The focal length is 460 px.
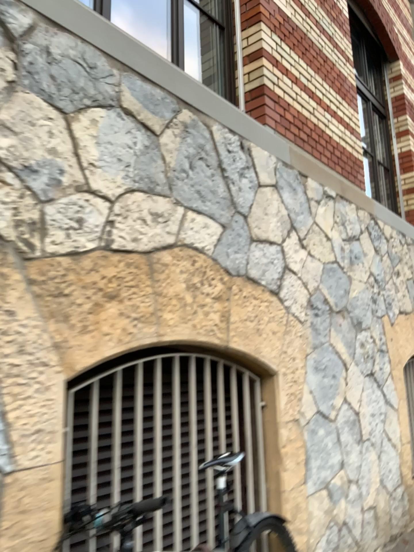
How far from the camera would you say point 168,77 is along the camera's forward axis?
2238 mm

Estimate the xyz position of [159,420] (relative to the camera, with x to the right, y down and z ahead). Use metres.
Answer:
(-0.20, 0.65, 2.01)

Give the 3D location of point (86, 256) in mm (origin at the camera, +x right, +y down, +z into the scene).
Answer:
(-444, -50, 1712)

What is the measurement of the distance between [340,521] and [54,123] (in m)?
2.79

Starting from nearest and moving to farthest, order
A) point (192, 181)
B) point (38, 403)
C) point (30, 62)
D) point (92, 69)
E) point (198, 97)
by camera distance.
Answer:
point (38, 403), point (30, 62), point (92, 69), point (192, 181), point (198, 97)

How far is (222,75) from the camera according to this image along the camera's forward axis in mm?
3475

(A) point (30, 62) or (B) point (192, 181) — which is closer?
(A) point (30, 62)

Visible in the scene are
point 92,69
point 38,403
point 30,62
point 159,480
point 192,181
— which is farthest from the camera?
point 192,181

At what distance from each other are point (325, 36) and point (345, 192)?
1603 millimetres

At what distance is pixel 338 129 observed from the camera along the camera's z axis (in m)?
4.09

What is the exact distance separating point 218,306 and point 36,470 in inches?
42.8

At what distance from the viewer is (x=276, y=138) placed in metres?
2.93

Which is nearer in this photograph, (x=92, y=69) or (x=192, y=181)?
(x=92, y=69)

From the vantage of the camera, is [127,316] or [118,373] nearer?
[127,316]

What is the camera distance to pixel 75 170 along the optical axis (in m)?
1.72

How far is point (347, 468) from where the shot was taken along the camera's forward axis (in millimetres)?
3023

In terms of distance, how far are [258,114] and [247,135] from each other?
0.62 metres

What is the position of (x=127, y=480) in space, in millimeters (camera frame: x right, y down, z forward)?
(-344, 918, 2014)

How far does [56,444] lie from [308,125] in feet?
9.85

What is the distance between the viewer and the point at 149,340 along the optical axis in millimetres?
1875

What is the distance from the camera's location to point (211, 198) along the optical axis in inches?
92.1

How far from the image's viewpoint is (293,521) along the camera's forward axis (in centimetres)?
248

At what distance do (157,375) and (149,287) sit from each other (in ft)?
1.25
